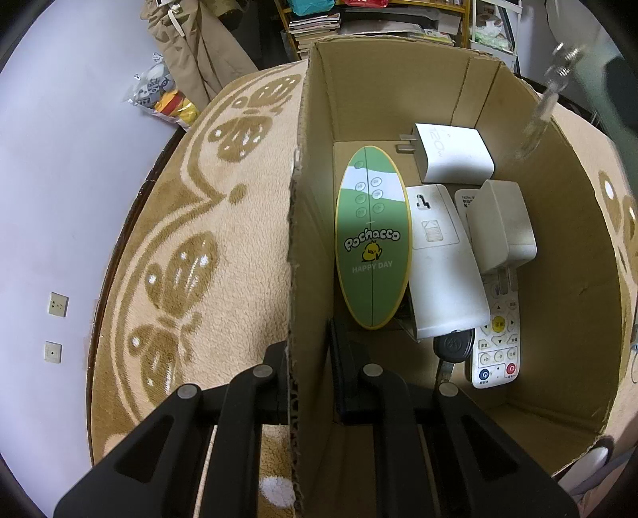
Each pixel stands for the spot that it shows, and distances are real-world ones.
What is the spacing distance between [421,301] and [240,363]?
0.140 metres

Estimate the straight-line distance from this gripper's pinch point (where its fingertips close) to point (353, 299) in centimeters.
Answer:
2.8

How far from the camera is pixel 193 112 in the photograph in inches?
30.74

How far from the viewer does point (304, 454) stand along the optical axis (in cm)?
6.1

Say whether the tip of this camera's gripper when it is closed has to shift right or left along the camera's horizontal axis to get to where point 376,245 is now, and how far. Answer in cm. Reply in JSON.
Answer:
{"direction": "right", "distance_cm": 3.7}

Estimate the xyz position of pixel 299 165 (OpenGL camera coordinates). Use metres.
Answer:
(-0.005, 0.032, -0.079)

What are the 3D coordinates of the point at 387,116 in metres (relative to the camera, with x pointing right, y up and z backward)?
(0.060, 0.119, -0.173)

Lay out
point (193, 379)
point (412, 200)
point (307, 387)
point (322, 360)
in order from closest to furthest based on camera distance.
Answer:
point (307, 387) → point (322, 360) → point (412, 200) → point (193, 379)

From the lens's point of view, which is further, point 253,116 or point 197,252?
point 253,116

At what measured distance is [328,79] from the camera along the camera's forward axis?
14.1 centimetres

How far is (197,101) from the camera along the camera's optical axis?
2.448ft

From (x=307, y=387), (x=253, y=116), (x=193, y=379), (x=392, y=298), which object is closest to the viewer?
(x=307, y=387)

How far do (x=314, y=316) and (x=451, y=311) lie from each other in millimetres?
83

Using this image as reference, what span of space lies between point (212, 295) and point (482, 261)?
211 mm

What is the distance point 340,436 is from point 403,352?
0.073 m

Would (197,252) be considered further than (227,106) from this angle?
No

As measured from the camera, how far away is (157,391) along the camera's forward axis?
0.188 metres

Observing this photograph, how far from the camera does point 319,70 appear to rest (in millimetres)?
121

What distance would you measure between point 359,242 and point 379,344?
0.069m

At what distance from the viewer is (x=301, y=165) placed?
79mm

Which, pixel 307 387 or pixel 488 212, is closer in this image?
pixel 307 387

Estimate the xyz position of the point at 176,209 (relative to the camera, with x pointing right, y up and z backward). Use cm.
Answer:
(-16.9, 6.2, -26.1)

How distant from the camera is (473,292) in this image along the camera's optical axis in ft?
0.401

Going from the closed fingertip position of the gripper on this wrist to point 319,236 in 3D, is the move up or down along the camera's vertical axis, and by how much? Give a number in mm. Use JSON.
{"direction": "up", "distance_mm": 45}

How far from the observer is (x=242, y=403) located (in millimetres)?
61

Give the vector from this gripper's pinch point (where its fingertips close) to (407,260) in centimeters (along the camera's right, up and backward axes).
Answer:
(5.3, 3.5, -0.5)

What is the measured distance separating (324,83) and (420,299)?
0.156m
